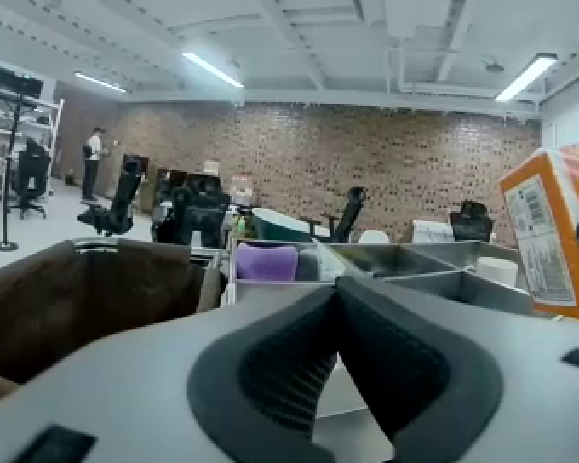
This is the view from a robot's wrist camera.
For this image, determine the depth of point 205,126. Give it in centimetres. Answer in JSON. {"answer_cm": 427}
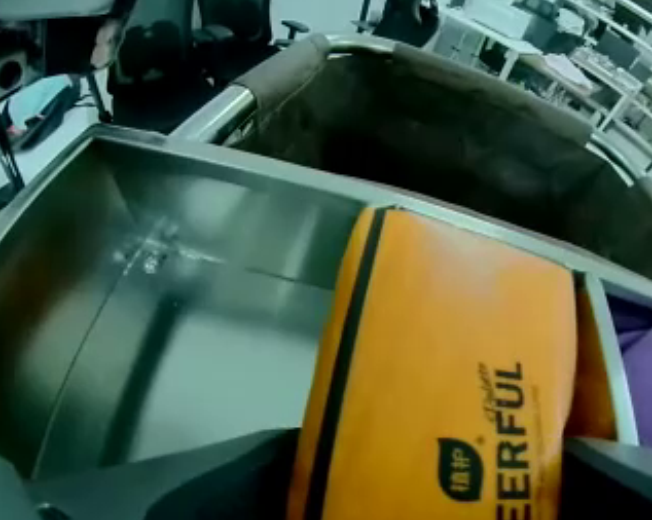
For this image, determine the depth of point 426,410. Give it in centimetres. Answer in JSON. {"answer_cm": 7}
